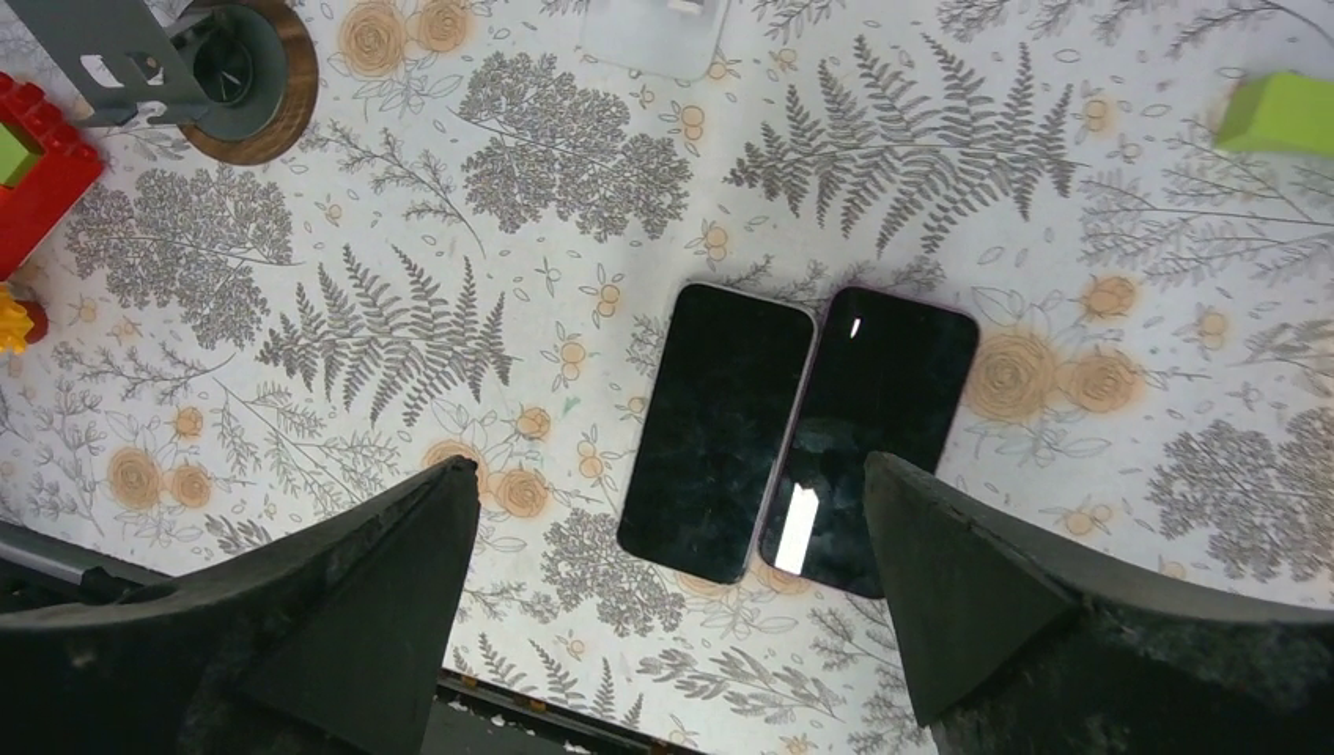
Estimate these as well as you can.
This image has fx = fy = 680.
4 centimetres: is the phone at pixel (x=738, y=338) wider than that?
Yes.

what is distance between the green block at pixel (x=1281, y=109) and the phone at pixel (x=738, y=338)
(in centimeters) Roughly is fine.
24 centimetres.

